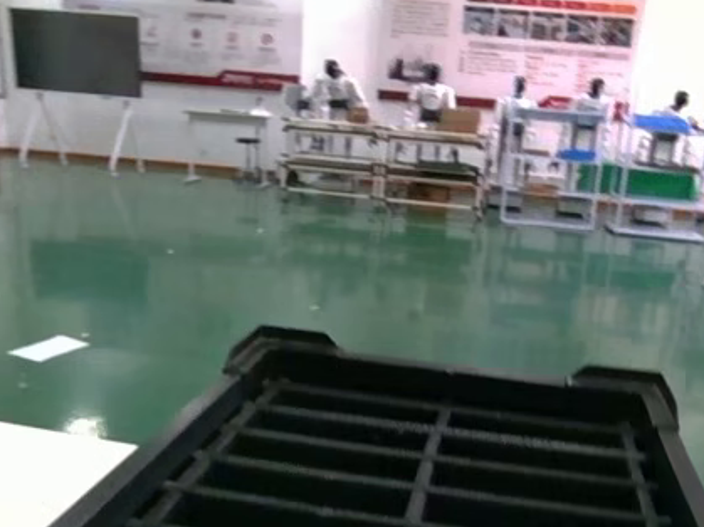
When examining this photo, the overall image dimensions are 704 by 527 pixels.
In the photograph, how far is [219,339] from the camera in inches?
115.06

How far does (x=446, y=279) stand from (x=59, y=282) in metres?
2.138

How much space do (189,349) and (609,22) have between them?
493.5 cm

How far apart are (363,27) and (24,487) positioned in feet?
20.652

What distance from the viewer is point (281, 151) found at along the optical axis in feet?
21.960

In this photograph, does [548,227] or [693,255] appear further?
[548,227]

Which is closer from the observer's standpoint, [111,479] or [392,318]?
[111,479]

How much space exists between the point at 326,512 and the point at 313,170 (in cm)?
613.3

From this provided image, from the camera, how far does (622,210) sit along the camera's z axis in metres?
5.841

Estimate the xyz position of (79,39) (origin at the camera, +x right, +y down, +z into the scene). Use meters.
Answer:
(-2.460, -2.030, 6.439)

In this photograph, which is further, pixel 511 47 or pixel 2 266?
pixel 511 47

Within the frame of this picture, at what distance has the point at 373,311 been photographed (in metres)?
3.374

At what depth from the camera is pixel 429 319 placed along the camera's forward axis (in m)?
3.292

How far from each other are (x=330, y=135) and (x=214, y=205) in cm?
132.4

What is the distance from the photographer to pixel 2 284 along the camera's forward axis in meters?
3.517

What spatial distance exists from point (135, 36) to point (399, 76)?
2.425 m

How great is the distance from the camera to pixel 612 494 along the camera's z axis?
398mm

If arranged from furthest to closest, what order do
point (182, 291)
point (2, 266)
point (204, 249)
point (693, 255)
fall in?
point (693, 255)
point (204, 249)
point (2, 266)
point (182, 291)

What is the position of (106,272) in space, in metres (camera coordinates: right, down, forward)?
(-1.351, 0.059, 3.810)

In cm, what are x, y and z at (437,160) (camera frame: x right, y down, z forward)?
(79.3, -93.8, 608.2)

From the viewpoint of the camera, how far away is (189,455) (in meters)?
0.423

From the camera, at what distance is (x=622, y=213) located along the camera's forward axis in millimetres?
5917

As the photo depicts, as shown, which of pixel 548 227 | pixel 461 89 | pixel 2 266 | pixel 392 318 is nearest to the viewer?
pixel 392 318
